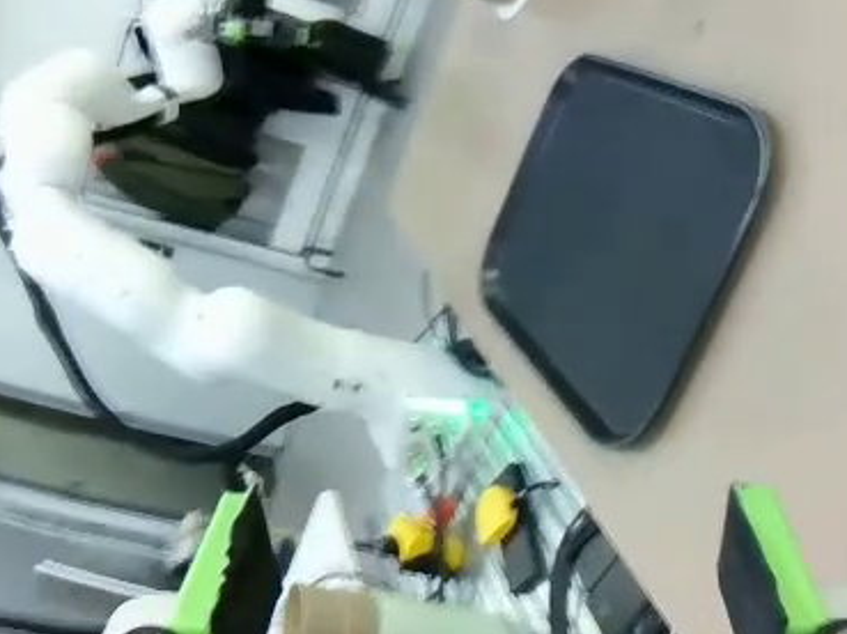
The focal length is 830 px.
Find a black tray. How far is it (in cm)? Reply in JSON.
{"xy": [623, 228], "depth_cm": 64.8}
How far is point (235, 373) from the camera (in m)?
0.971
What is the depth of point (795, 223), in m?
0.482
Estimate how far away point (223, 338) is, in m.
0.953
